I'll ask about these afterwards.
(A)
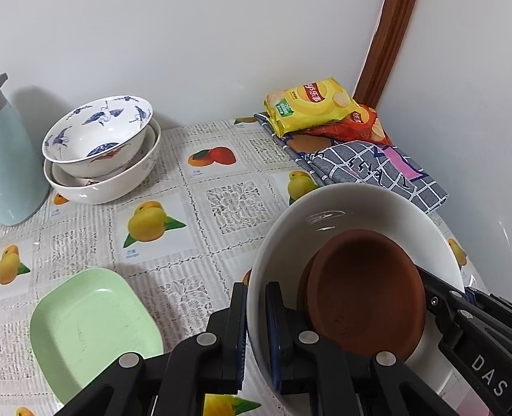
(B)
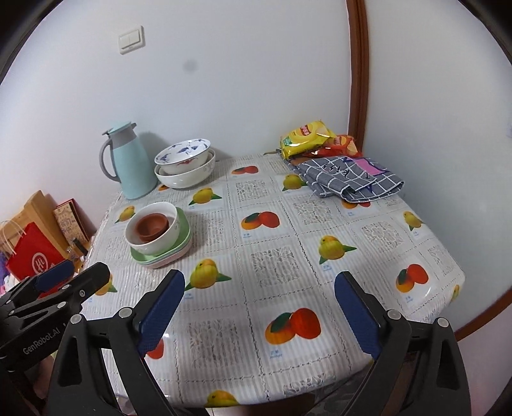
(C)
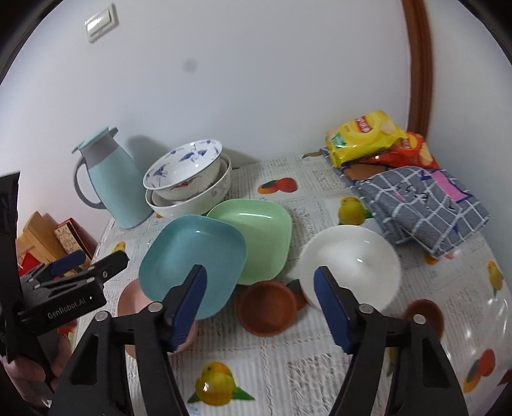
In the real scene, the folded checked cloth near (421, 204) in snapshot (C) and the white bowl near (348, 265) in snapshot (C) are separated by 19.2 cm, point to point.
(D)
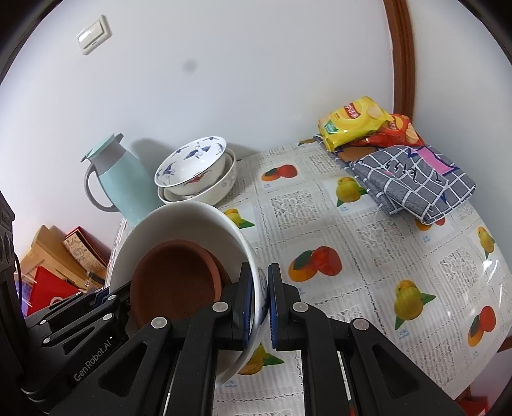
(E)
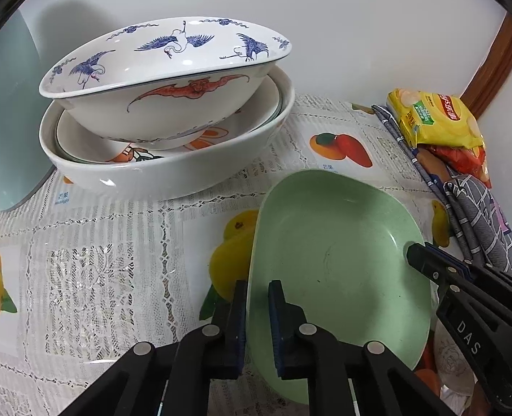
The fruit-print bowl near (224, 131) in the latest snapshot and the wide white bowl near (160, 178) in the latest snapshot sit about 9.9 cm from each other.
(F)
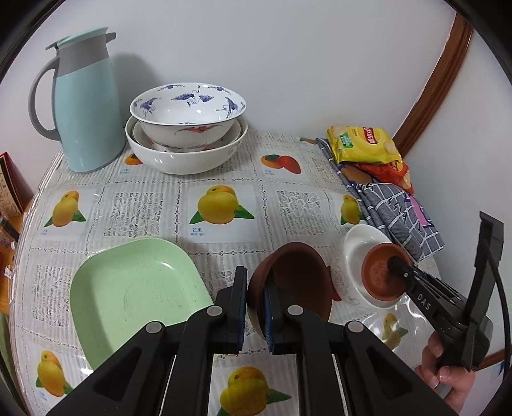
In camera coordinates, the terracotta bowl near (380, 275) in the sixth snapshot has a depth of 19.8 cm.
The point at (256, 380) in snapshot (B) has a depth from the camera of 20.1 cm.
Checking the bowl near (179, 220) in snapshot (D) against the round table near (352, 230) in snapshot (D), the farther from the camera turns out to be the round table.
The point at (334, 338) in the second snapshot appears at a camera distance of 23.7 cm.
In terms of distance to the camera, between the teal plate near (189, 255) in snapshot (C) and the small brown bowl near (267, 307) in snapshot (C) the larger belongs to the teal plate.
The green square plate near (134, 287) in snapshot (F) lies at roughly 17.0 cm from the camera.
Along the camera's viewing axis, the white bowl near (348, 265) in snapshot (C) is 24.2 cm out.
